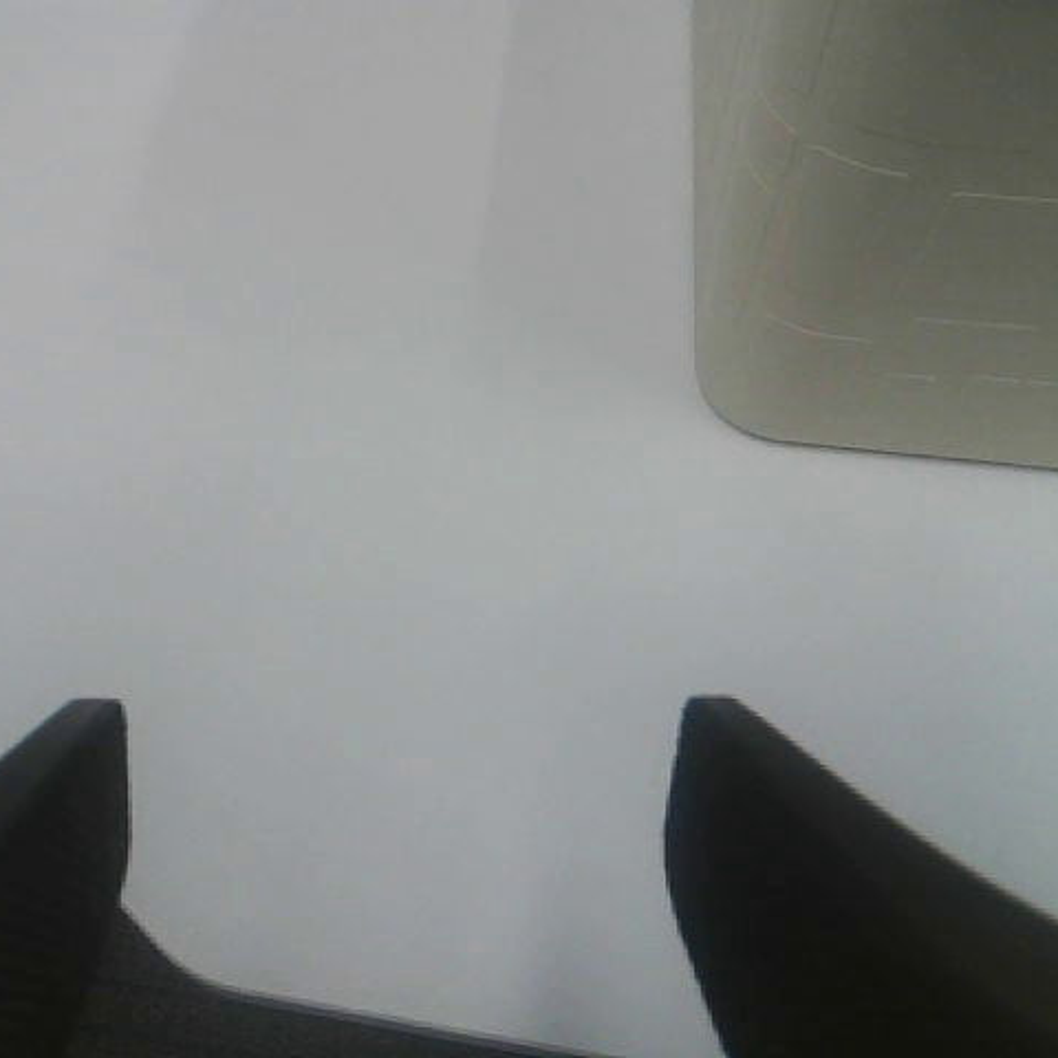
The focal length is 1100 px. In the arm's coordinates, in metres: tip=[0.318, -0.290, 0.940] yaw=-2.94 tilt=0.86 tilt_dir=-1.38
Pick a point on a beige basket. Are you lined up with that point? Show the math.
Beige basket: pixel (902, 243)
Where the gripper would land if it went straight down: (375, 966)
Offset right in the picture ≈ 0.143 m
Offset up in the picture ≈ 0.173 m
Picture right, in the arm's axes = (cos(yaw), sin(yaw)) = (cos(-2.94), sin(-2.94)) = (-0.980, -0.200)
Picture up, in the arm's axes = (-sin(yaw), cos(yaw)) = (0.200, -0.980)
Move = offset right · picture right + offset up · picture up = 0.143 · (-0.980, -0.200) + 0.173 · (0.200, -0.980) = (-0.106, -0.198) m
Goal = tip + move = (0.318, -0.290) + (-0.106, -0.198) = (0.212, -0.488) m
Length of the move = √((-0.106)² + (-0.198)²) = 0.225 m
Lined up (within 0.02 m)? 0.225 ≥ 0.02, so no
